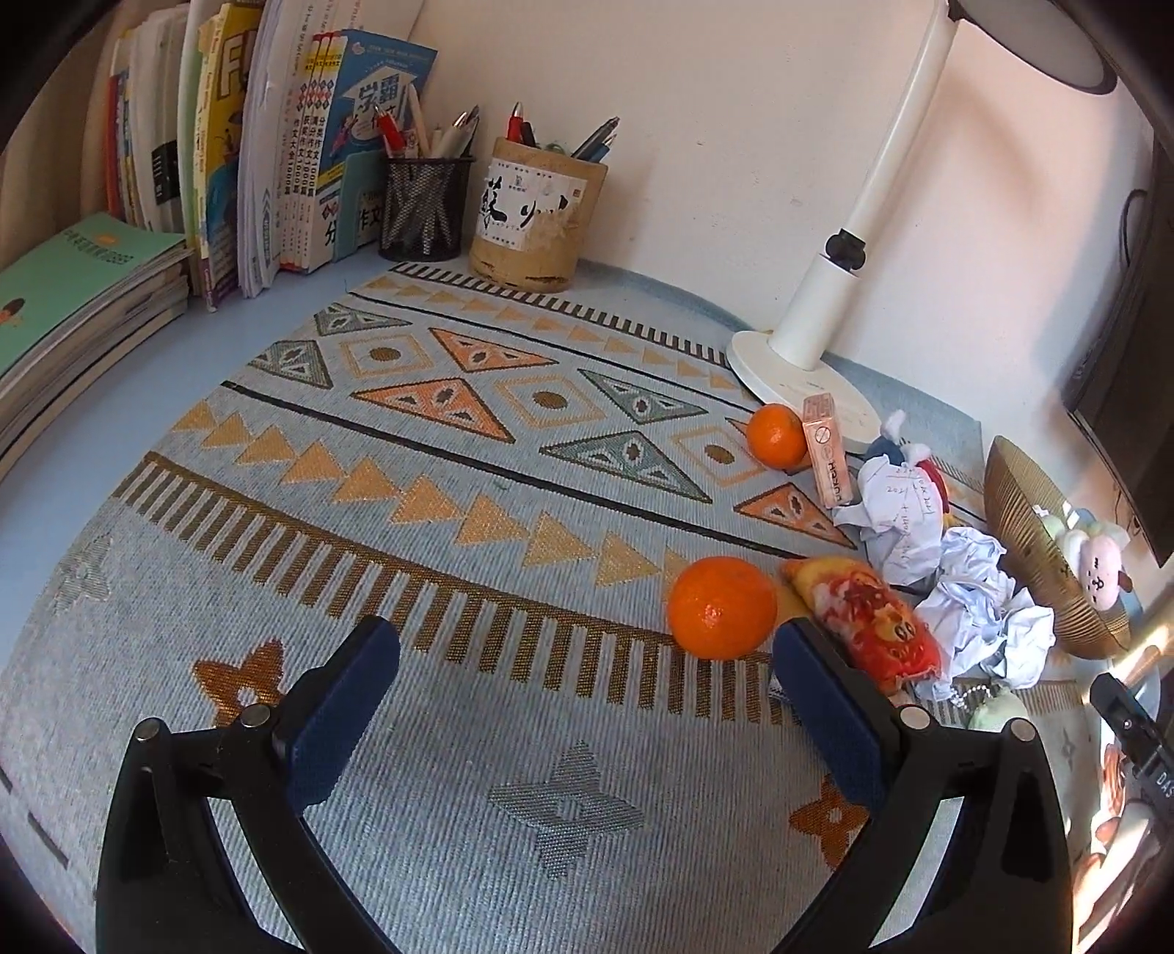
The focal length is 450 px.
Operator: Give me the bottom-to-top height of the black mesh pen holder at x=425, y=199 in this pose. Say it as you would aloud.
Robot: Eighty-five millimetres.
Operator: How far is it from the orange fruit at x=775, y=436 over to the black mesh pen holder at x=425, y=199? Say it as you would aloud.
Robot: Three hundred thirty-three millimetres.
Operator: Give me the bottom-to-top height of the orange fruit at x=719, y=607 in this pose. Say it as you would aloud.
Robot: Thirty-one millimetres.
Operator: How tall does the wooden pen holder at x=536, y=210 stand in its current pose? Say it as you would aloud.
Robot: One hundred nine millimetres.
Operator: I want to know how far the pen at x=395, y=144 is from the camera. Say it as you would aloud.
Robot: Two hundred seventy-two millimetres.
